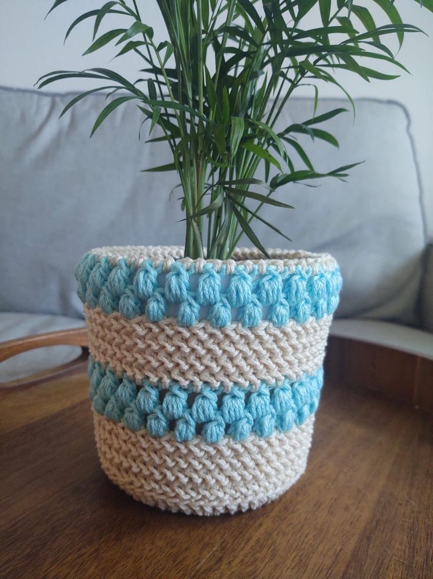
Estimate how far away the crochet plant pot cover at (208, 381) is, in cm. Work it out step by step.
Endpoints: (181, 246), (181, 512)
Physical size: about 20.7 cm
Size in the image = 512 - 246 = 266 px
Focal length: about 440 px
Distance = focal length * physical size / size in the image = 440 * 20.7 / 266 = 34.2 cm
